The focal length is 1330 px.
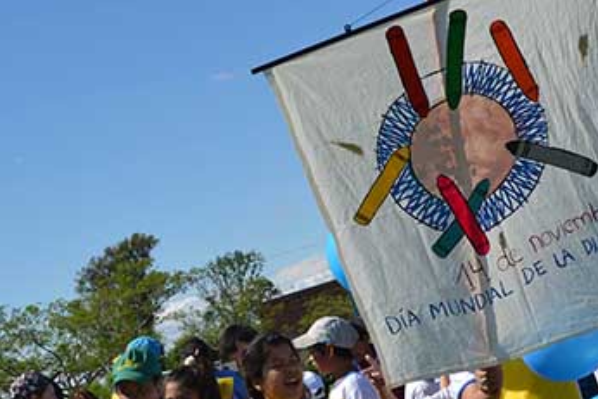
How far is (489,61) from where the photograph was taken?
4.99 m

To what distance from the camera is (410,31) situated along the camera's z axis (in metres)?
4.99

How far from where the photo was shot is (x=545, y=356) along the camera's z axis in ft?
16.4

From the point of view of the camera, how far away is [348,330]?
6487mm

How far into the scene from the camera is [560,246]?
493 centimetres

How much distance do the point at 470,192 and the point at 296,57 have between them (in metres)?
0.84

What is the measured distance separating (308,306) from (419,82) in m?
67.5

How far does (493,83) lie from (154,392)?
7.74 ft

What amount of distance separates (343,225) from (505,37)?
0.94 meters

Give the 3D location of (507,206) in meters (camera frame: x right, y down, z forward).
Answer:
(0.79, 0.03, 5.00)

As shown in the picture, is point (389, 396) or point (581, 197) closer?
point (581, 197)

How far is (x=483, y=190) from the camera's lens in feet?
16.5

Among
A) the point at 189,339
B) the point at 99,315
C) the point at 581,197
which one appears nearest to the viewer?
the point at 581,197

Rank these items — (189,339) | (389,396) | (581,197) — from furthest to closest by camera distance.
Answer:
(189,339)
(389,396)
(581,197)

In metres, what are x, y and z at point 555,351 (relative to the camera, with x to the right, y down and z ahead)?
(0.97, 0.57, 4.99)

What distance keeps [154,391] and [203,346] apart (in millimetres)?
733

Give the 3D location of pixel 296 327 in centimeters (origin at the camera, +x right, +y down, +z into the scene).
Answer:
(-14, 709, 7355)

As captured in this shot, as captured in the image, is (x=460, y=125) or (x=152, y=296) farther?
(x=152, y=296)

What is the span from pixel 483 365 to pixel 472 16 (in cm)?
130

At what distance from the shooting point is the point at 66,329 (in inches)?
2226

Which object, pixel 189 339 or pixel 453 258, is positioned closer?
pixel 453 258

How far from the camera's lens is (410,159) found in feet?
16.7

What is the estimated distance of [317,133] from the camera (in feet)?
16.8
